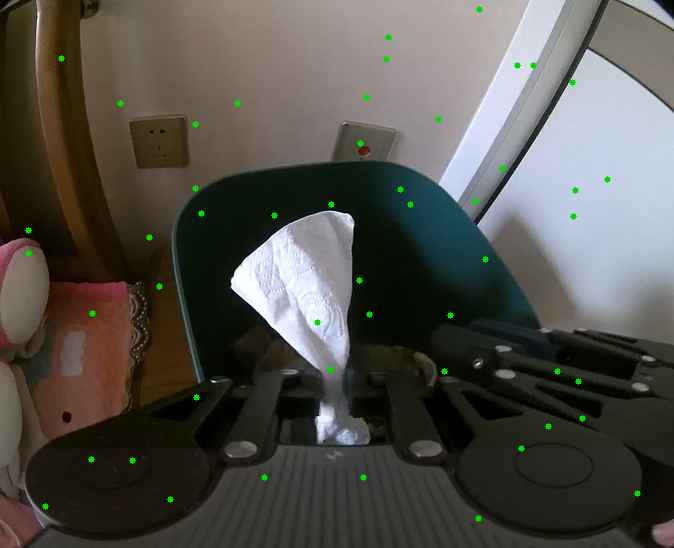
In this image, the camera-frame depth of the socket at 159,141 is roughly 13.0 in.
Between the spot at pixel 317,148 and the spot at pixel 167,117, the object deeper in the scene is the spot at pixel 317,148.
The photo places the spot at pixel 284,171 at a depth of 9.1 in.
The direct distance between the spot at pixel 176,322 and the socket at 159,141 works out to 9.8 in.
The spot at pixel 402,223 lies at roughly 11.8 in from the camera.
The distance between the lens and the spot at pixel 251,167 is 15.9 in.
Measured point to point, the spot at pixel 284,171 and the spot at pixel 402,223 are 5.0 in apart.
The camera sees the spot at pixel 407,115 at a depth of 15.1 in.
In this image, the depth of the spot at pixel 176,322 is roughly 16.4 in.
